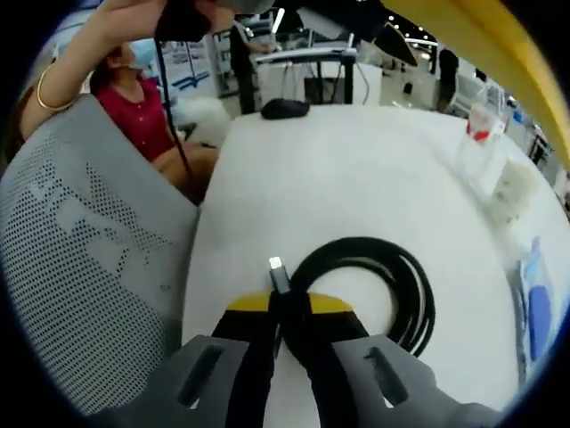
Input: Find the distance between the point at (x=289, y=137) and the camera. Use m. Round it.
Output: 0.28 m
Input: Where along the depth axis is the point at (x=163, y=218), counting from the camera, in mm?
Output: 146 mm
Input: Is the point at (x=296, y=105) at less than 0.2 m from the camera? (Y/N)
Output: N
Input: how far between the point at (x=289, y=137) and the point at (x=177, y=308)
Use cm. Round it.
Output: 27 cm
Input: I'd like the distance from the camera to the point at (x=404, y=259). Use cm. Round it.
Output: 12 cm
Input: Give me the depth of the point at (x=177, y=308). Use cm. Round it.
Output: 13 cm
